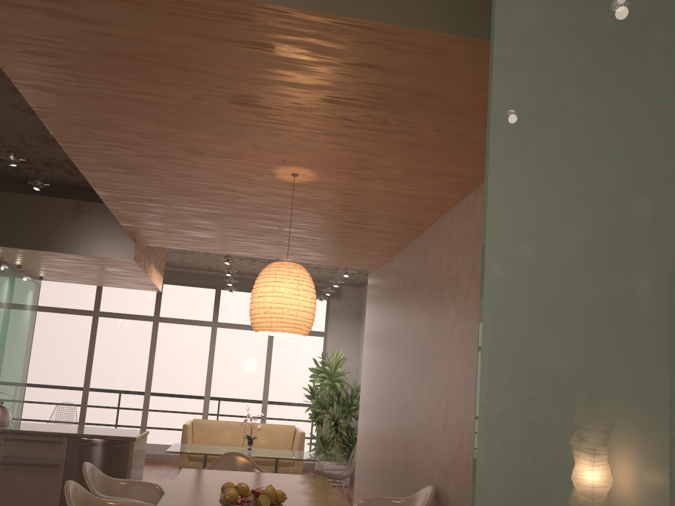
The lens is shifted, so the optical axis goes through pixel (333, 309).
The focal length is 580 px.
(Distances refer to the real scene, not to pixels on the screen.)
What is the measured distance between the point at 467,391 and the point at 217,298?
7570mm

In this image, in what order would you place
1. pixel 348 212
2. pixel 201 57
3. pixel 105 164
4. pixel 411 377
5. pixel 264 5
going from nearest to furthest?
pixel 264 5
pixel 201 57
pixel 105 164
pixel 348 212
pixel 411 377

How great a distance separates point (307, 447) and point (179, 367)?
105 inches

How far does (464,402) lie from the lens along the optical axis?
141 inches

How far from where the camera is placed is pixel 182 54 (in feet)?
8.01

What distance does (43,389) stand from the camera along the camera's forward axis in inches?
389

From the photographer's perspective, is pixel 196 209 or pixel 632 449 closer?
pixel 632 449

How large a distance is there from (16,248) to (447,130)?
4.82 m

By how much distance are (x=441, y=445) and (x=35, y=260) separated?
5.01m

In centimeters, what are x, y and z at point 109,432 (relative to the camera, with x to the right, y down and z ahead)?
(-208, 114, 540)

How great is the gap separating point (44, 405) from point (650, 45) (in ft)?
34.6

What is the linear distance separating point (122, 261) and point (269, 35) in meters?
4.41

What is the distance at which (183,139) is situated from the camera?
3.31 meters

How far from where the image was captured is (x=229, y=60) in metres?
2.46

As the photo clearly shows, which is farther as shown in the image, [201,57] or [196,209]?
[196,209]

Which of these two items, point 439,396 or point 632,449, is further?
point 439,396

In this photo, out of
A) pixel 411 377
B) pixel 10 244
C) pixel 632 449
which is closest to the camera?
pixel 632 449

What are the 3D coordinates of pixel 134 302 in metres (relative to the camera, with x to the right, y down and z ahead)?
(-3.52, -0.12, 10.27)

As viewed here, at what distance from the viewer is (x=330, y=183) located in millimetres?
3837

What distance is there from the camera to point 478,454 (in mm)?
905

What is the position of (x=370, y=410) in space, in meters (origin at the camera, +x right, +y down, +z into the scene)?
(0.39, 1.07, 6.13)

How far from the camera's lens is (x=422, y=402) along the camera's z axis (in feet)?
14.4

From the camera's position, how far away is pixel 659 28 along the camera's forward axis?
106 cm
